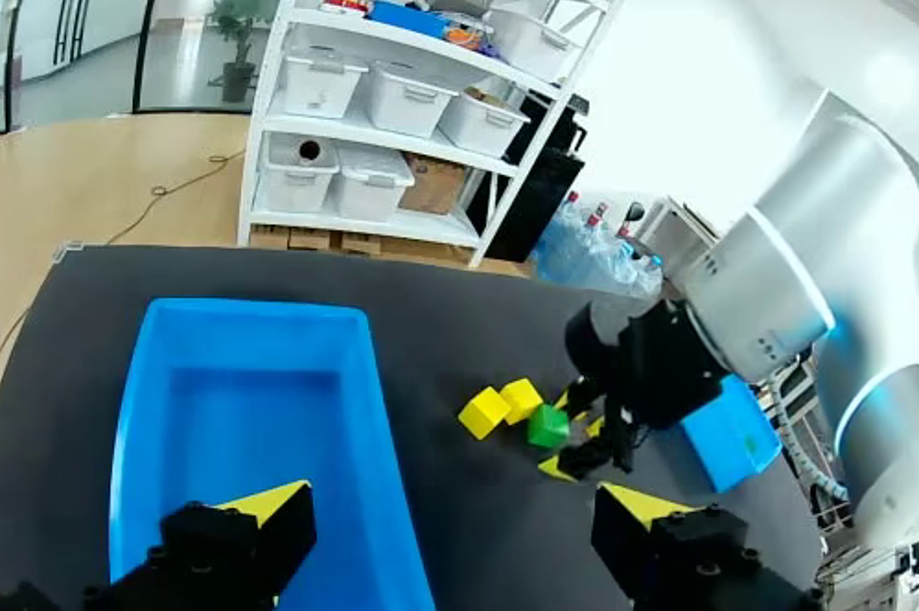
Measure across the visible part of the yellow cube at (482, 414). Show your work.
Actual size ≈ 4.1 cm
Edge pixels: (468, 429), (500, 396)
Size in pixels = √((500 - 468)² + (429 - 396)²) = 46 px
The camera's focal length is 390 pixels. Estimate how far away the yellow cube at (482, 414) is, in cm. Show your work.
Depth = focal length × actual size / size in pixels = 390 × 4.1 / 46 = 34.8 cm
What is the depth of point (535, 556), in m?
0.28
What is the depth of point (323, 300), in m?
0.38
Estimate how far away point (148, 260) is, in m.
0.31
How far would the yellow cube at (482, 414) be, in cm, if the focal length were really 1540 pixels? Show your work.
Depth = focal length × actual size / size in pixels = 1540 × 4.1 / 46 = 137.3 cm
